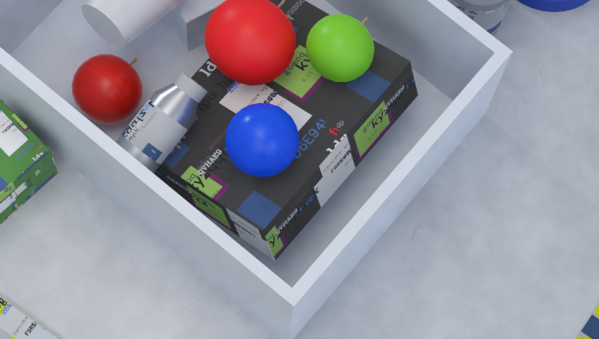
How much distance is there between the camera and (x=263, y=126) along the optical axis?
1480mm

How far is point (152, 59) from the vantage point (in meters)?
1.667

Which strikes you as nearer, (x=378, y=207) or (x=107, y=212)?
(x=378, y=207)

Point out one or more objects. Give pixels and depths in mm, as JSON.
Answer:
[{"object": "bottle", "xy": [162, 121], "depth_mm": 1521}]

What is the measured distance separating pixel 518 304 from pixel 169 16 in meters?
0.434

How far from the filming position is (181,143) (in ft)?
5.134

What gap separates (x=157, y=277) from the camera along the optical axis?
1.607 meters

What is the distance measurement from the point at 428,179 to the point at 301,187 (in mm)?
172

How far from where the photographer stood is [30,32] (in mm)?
1666

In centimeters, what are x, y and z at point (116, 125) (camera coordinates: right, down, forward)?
(-17.5, -4.2, 164.6)

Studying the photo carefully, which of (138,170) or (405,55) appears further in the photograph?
(405,55)

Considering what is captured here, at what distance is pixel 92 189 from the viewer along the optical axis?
64.14 inches

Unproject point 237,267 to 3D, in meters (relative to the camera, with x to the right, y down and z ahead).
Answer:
(-0.053, 0.084, 1.464)

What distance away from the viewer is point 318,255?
1.616 m

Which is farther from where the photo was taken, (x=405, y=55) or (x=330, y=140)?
(x=405, y=55)

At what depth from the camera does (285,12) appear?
1.618 metres

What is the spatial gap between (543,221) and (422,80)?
0.181m

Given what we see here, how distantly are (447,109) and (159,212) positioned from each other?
0.268 m
